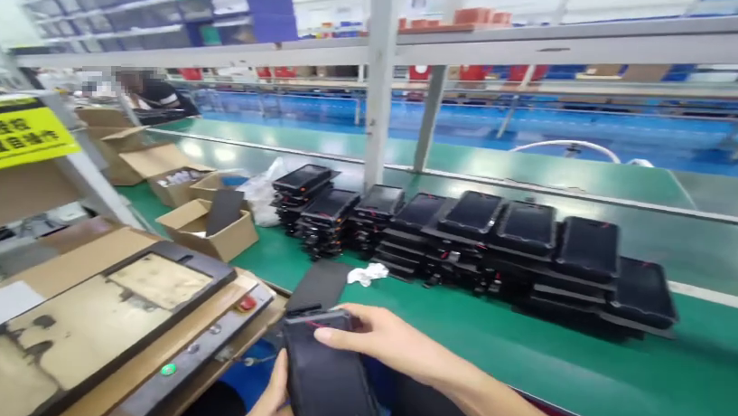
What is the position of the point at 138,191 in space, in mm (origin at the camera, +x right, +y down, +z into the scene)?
(-986, -101, 1064)

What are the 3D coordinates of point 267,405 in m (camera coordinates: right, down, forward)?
(-0.101, 0.265, 0.248)

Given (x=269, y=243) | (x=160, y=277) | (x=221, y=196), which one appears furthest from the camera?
(x=269, y=243)

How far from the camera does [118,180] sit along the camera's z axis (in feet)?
3.278

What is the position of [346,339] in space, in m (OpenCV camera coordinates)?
(-0.023, 0.178, 0.275)

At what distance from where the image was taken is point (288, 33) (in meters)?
0.826

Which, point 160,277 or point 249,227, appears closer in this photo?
point 160,277

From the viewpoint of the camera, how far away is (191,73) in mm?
5051

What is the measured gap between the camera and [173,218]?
0.642 metres

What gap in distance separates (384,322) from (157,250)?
46.7cm

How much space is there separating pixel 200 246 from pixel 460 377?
58.7cm

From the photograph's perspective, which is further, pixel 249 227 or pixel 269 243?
pixel 269 243

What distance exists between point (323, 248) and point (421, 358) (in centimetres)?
43.4

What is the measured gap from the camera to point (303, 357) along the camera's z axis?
0.278 m

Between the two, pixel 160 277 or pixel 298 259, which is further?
pixel 298 259

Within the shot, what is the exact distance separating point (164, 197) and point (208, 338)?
666 millimetres

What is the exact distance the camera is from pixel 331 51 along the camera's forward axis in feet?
2.162

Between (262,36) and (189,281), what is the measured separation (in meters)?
0.858

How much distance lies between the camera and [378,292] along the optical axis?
620 mm

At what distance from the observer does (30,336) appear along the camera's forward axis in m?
0.288

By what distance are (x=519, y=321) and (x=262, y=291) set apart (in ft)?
1.698

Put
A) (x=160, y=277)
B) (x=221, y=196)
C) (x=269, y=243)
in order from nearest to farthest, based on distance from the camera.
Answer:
(x=160, y=277) < (x=221, y=196) < (x=269, y=243)

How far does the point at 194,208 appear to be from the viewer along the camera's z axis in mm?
702
